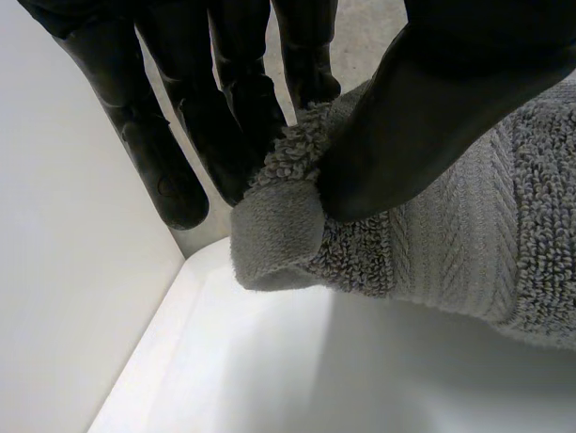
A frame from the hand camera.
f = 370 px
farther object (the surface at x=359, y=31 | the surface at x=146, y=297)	the surface at x=359, y=31
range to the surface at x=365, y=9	23.4 inches
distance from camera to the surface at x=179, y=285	20.9 inches
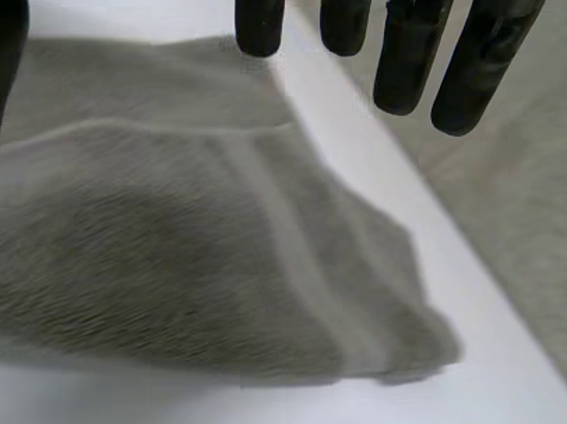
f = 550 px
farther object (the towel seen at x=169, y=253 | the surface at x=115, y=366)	the towel seen at x=169, y=253
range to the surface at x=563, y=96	24.1 inches
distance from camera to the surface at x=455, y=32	27.0 inches
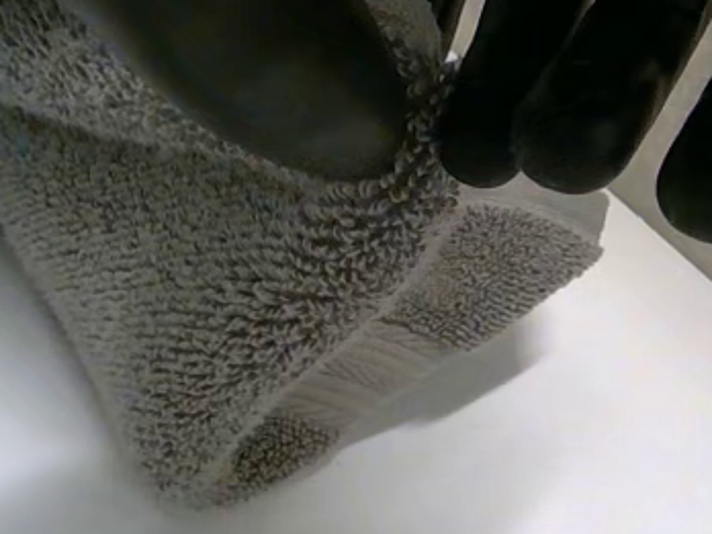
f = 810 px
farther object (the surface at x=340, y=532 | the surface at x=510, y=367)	the surface at x=510, y=367
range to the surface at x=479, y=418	12.0 inches
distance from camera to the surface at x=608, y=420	14.1 inches
